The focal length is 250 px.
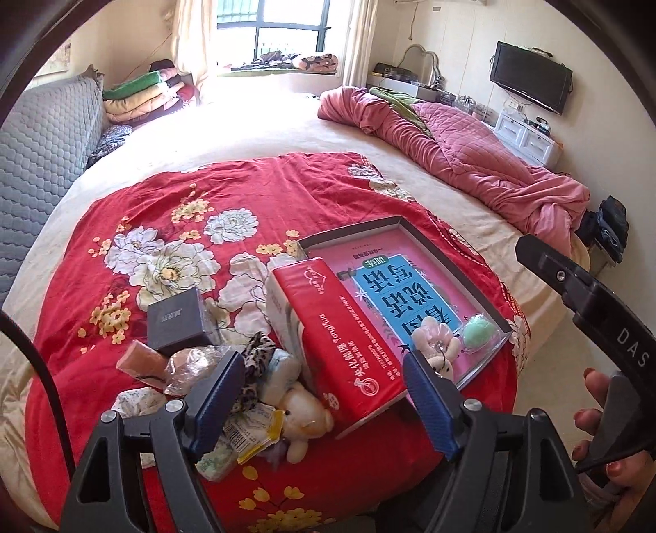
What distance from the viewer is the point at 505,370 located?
305 mm

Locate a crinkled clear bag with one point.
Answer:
(193, 365)

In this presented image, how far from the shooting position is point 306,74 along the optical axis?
2.130m

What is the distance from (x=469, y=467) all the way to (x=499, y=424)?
0.086ft

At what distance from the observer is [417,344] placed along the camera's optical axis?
0.967 ft

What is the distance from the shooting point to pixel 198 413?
0.233 feet

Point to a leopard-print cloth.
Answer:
(256, 357)

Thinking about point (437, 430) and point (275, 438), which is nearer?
point (437, 430)

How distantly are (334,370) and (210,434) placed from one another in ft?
0.466

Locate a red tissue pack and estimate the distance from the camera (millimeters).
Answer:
(349, 349), 219 millimeters

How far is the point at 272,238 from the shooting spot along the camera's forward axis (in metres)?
0.430

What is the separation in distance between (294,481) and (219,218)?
0.464 metres

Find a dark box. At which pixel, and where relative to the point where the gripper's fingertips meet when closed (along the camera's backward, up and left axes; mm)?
(178, 324), offset (-109, -6, 160)

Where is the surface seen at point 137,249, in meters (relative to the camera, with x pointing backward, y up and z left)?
(-0.389, 0.073, 0.369)

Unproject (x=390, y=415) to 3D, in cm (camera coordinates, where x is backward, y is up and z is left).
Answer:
(-25.7, -14.9, -7.5)

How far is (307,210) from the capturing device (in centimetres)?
49.3

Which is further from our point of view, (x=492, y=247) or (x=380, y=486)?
(x=492, y=247)

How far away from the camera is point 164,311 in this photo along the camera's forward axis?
9.92 inches

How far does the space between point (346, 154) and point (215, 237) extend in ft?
1.641

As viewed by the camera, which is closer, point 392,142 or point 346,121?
point 392,142

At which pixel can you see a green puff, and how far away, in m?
[478,332], 0.300 m

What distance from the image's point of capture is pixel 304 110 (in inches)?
46.98

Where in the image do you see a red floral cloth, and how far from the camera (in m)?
[246,197], 0.514 m
